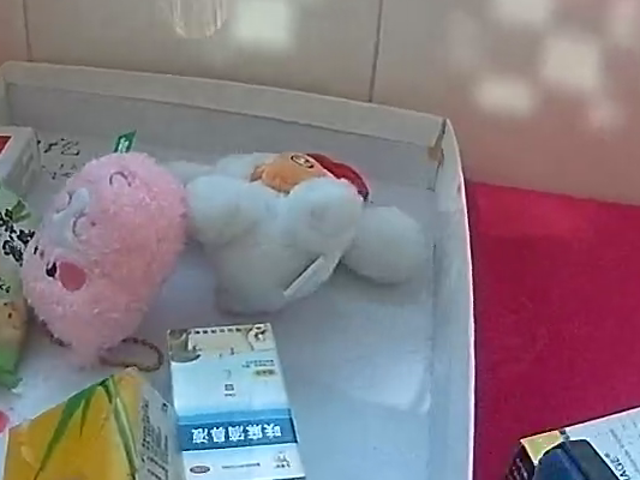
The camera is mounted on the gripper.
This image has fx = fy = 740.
(1) Would pushing the white plush chicken to the right, as seen from the camera, move it toward the pink plush toy? Return JSON.
Solution: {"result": "no"}
(2) If the white plush chicken and the pink plush toy were accidentally swapped, on which side of the white plush chicken would the pink plush toy then be, right or left? Return JSON.
Solution: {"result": "right"}
